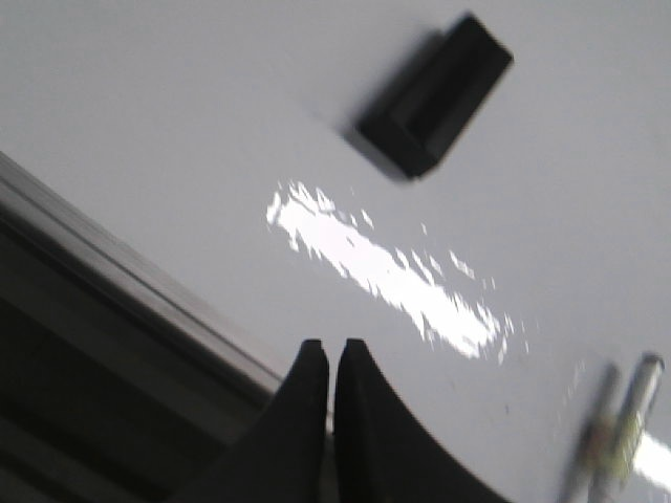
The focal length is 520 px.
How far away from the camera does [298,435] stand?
0.075 meters

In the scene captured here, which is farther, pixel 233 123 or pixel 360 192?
pixel 360 192

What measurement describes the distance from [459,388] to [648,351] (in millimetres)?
177

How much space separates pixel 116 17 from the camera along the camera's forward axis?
0.908 ft

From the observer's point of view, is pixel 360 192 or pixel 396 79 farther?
pixel 396 79

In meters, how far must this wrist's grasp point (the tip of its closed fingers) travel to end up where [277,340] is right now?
0.159

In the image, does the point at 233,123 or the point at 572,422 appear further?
the point at 572,422

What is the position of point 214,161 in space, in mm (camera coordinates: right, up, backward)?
(-66, 37, -280)

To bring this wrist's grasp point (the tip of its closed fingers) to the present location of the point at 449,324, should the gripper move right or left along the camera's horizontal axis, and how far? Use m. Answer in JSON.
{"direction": "right", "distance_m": 0.070}

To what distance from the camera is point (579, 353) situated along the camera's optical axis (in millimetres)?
359

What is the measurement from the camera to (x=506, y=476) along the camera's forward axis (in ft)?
1.014

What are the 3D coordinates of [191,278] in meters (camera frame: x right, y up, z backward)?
(-0.072, -0.024, -0.259)

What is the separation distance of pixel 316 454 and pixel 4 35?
268mm

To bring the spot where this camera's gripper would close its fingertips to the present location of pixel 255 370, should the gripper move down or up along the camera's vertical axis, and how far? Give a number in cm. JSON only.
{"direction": "down", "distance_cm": 3.6}

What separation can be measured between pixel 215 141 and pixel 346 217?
86mm

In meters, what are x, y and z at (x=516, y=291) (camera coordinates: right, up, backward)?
(0.121, -0.041, -0.349)

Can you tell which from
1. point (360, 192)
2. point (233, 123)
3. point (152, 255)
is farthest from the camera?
point (360, 192)

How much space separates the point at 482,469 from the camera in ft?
0.996

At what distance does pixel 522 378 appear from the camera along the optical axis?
33.3cm

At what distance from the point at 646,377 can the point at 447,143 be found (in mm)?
222

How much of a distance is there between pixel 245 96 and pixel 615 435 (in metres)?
0.314

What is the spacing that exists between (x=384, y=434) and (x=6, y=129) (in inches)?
9.46

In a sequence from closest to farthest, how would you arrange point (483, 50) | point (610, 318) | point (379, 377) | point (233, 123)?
point (379, 377), point (233, 123), point (483, 50), point (610, 318)

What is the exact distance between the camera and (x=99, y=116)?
0.259 metres

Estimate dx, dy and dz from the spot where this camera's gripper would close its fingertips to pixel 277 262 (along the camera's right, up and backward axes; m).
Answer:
(-0.032, 0.016, -0.164)

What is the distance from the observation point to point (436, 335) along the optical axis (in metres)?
0.313

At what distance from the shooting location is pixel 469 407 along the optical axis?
1.018 ft
